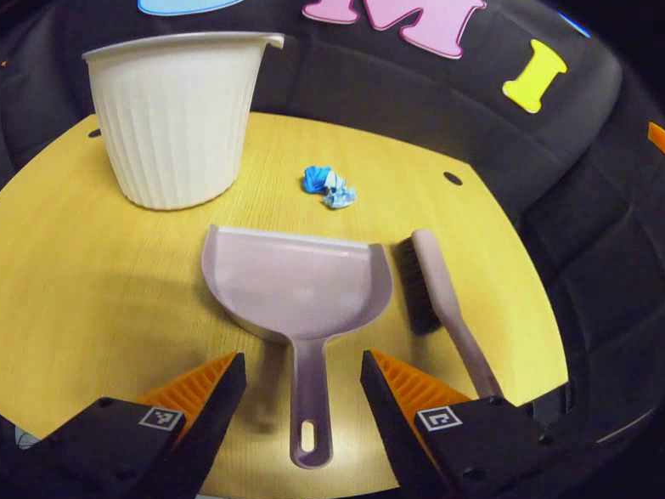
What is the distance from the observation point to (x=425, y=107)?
18.14 inches

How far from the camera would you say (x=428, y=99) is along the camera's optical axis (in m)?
0.440

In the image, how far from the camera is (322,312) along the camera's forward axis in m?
0.256

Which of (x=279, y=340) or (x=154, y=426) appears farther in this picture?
(x=279, y=340)

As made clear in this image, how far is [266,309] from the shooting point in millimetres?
242

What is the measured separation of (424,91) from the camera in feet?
1.396

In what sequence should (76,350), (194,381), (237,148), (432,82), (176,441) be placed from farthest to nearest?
(432,82)
(237,148)
(76,350)
(194,381)
(176,441)

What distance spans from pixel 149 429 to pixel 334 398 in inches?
7.28

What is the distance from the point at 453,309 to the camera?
0.807 feet

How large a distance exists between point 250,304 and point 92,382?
18.2cm

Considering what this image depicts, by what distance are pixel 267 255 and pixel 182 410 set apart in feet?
0.696

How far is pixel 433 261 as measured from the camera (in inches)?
11.22

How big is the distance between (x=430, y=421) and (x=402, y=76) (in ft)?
1.849

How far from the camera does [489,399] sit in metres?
0.079

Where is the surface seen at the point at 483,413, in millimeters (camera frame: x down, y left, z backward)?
(65, -58, -70)

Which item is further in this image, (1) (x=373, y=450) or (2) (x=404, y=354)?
(2) (x=404, y=354)

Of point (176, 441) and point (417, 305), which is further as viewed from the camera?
point (417, 305)

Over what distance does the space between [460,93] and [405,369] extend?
54.9cm

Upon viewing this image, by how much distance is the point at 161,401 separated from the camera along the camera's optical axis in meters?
0.078

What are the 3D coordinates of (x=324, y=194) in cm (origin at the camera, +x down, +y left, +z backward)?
(-8.8, 1.1, -37.6)

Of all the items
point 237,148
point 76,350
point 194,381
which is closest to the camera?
point 194,381

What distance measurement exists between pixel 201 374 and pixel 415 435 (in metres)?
0.102

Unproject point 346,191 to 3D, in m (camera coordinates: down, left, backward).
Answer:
(-0.090, -0.020, -0.365)
